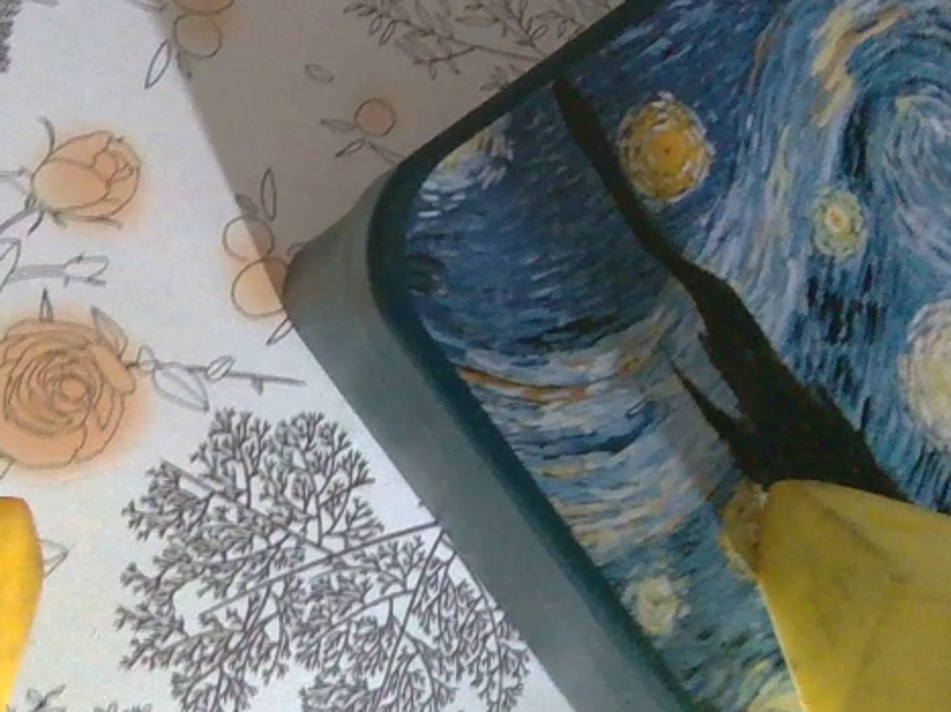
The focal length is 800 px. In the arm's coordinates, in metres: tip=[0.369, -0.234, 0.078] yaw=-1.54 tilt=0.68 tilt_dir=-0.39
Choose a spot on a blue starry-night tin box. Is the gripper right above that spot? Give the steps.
Blue starry-night tin box: at (709, 265)
Where the gripper would land: (292, 470)
Error right in the image ≈ 0.038 m
Error up in the image ≈ 0.032 m
Image right, in the arm's axes = (cos(yaw), sin(yaw)) = (cos(-1.54), sin(-1.54)) = (0.031, -1.000)
Image up, in the arm's axes = (-sin(yaw), cos(yaw)) = (1.000, 0.031)
Move = error right × image right + error up × image up = 0.038 × (0.031, -1.000) + 0.032 × (1.000, 0.031) = (0.033, -0.037) m
Target = tip + move = (0.369, -0.234) + (0.033, -0.037) = (0.402, -0.271) m
Length of the move = √(0.033² + (-0.037)²) = 0.050 m
Lined up (within 0.02 m)? 0.050 ≥ 0.02, so no
